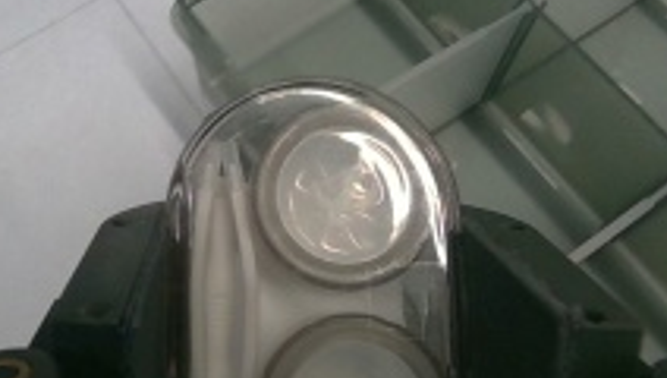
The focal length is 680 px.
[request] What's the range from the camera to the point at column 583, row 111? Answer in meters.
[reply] 0.163 m.
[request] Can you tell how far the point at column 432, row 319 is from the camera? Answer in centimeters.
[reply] 8.5 cm.
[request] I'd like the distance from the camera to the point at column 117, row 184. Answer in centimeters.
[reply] 18.0 cm.
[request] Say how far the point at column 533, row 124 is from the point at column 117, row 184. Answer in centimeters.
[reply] 10.9 cm.
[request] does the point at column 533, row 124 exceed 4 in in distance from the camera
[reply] Yes.
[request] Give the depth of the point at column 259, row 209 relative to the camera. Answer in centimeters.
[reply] 8.2 cm.
